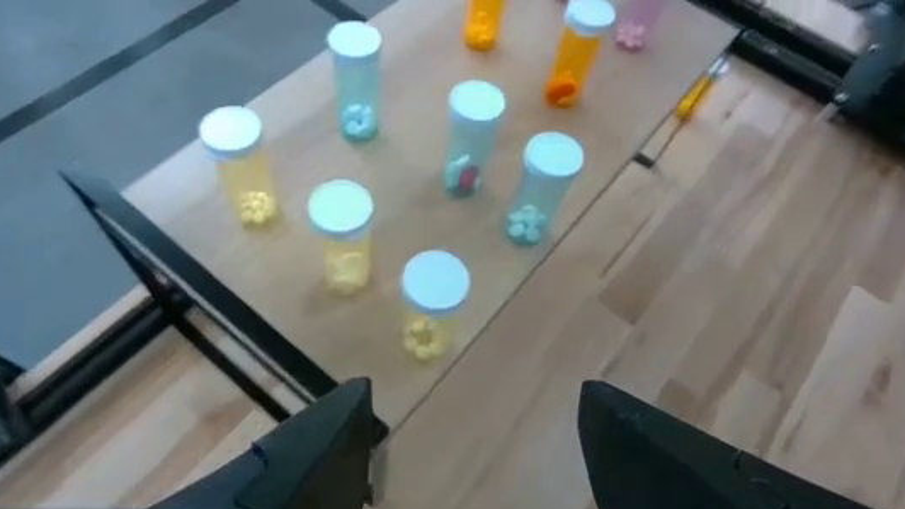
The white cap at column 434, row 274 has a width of 2.6 cm.
